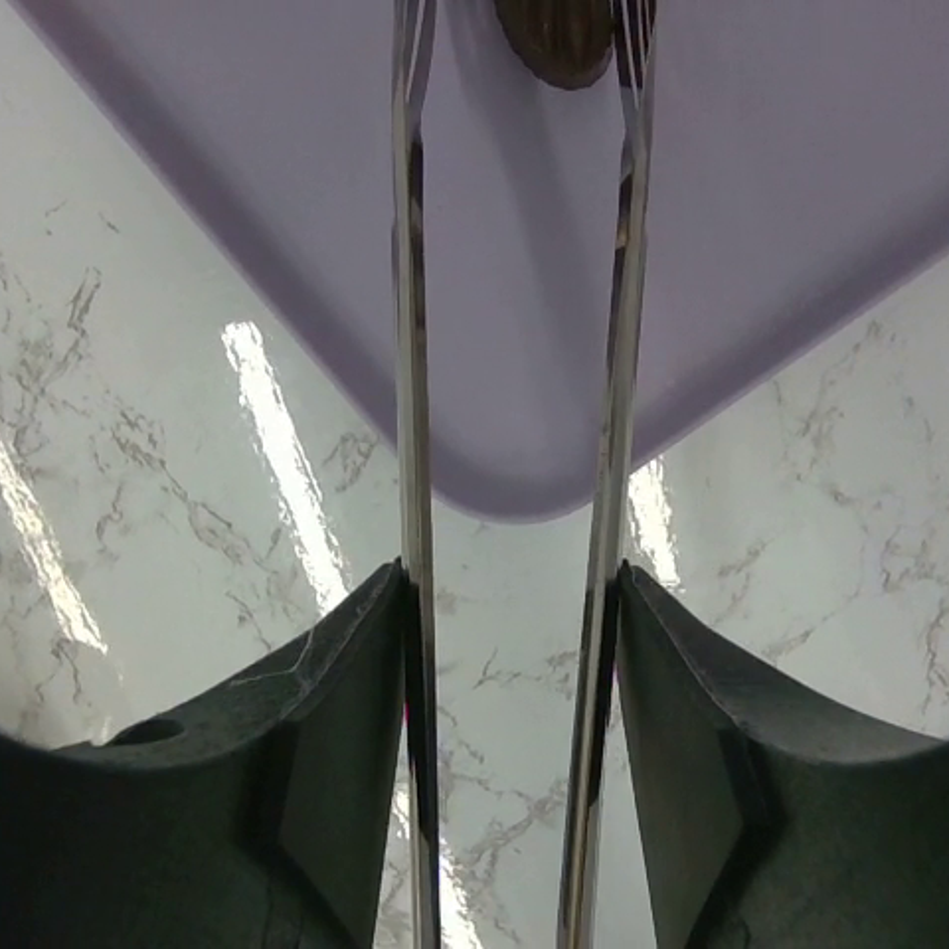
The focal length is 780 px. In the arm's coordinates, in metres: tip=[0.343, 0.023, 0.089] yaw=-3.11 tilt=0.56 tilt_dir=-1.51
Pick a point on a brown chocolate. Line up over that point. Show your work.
Brown chocolate: pixel (554, 36)
Where the gripper would land: (516, 473)
Error right in the picture ≈ 0.009 m
Error up in the picture ≈ 0.106 m
Picture right, in the arm's axes = (cos(yaw), sin(yaw)) = (cos(-3.11), sin(-3.11)) = (-1.000, -0.032)
Picture up, in the arm's axes = (-sin(yaw), cos(yaw)) = (0.032, -1.000)
Move = error right * picture right + error up * picture up = 0.009 * (-1.000, -0.032) + 0.106 * (0.032, -1.000) = (-0.006, -0.106) m
Target = tip + move = (0.343, 0.023) + (-0.006, -0.106) = (0.337, -0.083) m
Length of the move = sqrt((-0.006)^2 + (-0.106)^2) = 0.106 m
Already lined up (within 0.02 m)? 0.106 >= 0.02, so no
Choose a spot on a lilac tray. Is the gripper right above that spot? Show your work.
Lilac tray: pixel (841, 178)
Where the gripper would land: (516, 473)
Error right in the picture ≈ 0.081 m
Error up in the picture ≈ 0.077 m
Picture right, in the arm's axes = (cos(yaw), sin(yaw)) = (cos(-3.11), sin(-3.11)) = (-1.000, -0.032)
Picture up, in the arm's axes = (-sin(yaw), cos(yaw)) = (0.032, -1.000)
Move = error right * picture right + error up * picture up = 0.081 * (-1.000, -0.032) + 0.077 * (0.032, -1.000) = (-0.079, -0.080) m
Target = tip + move = (0.343, 0.023) + (-0.079, -0.080) = (0.264, -0.057) m
Length of the move = sqrt((-0.079)^2 + (-0.080)^2) = 0.112 m
Lined up (within 0.02 m)? 0.112 >= 0.02, so no
